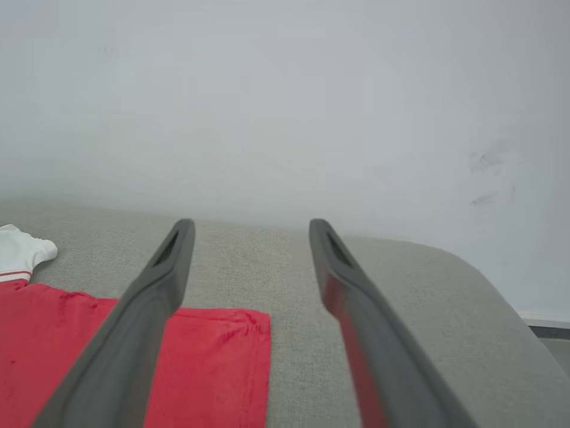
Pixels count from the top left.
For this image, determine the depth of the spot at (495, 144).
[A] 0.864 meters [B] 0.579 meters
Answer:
[B] 0.579 meters
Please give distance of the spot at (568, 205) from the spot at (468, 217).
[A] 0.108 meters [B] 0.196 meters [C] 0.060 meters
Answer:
[B] 0.196 meters
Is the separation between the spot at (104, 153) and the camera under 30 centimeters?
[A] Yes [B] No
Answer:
[B] No
